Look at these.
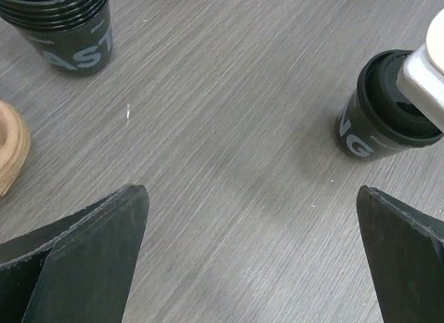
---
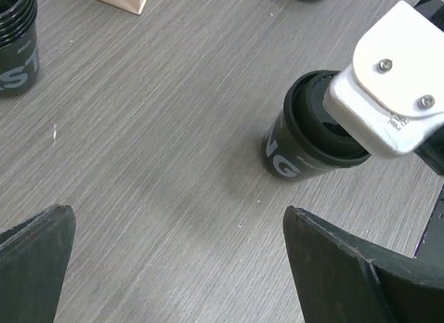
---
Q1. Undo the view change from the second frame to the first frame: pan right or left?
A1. Right.

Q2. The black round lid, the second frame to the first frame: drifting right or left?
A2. Right.

